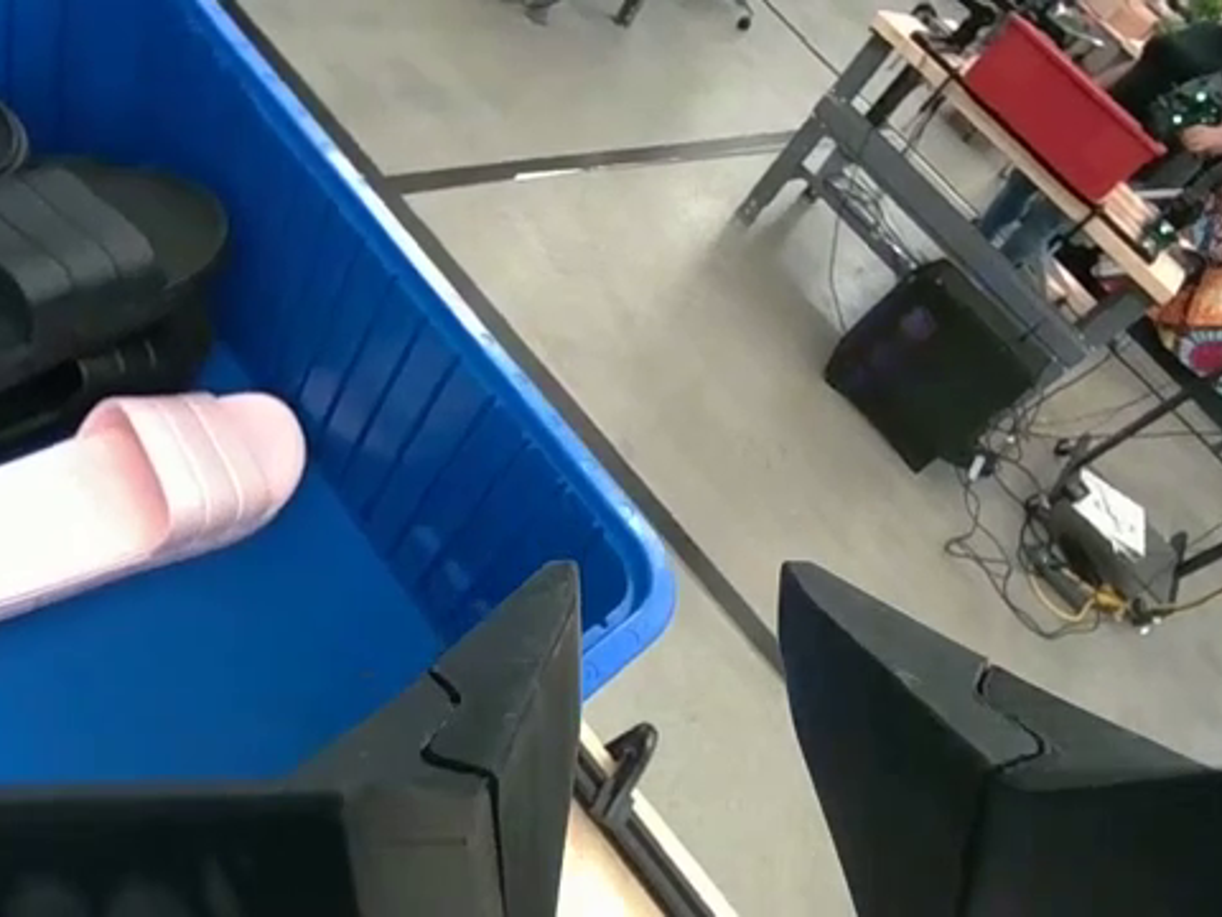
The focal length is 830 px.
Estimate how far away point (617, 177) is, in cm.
290.5
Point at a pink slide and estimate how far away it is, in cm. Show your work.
Pixel: (174, 475)
Edge pixels: (54, 447), (100, 585)
Apparent size = sqrt((100 - 54)^2 + (585 - 447)^2) = 145 px
True size ≈ 8.0 cm
Distance from the camera = focal length * true size / apparent size = 830 * 8.0 / 145 = 45.8 cm
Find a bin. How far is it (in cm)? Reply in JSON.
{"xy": [202, 671], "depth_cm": 48.9}
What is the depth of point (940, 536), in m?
2.62
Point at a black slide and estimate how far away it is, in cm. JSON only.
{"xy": [49, 263], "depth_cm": 44.2}
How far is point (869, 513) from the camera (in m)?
2.51
